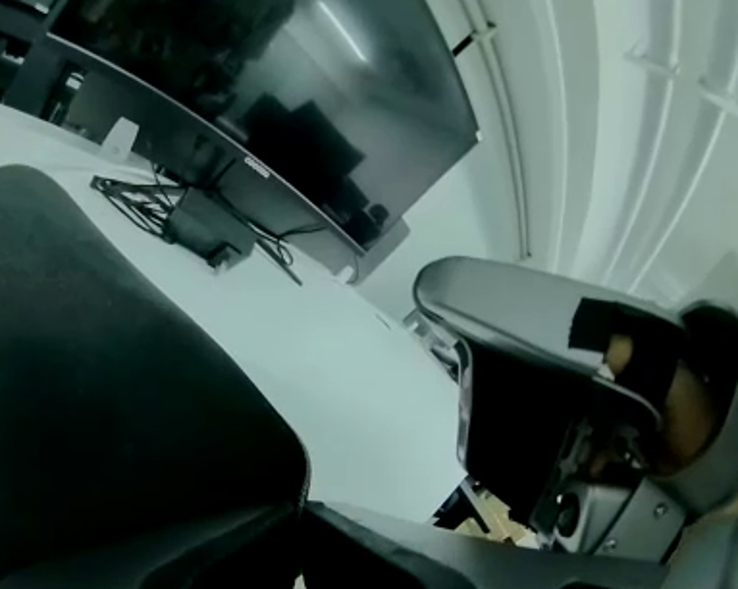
Q1. Work out whether pixel (264,189) or pixel (318,318) is the more distant one.
A1. Pixel (264,189)

Q2. Let me check the distance from pixel (264,189) to pixel (143,195). Use inches.
A2. Approx. 10.2 inches

Q3. How much farther than pixel (426,174) is pixel (380,251) from the camera, in inches?
A3. Approx. 10.4 inches

Q4. How far is it from pixel (99,185) over to pixel (500,224), in inches?
A4. Approx. 74.9 inches

Q5. From where this photo was taken, how far away is pixel (500,224), in inches?
A5. Approx. 70.2 inches

Q6. For this photo, is pixel (143,195) or pixel (99,185) closer to the camera?
A6. Pixel (99,185)

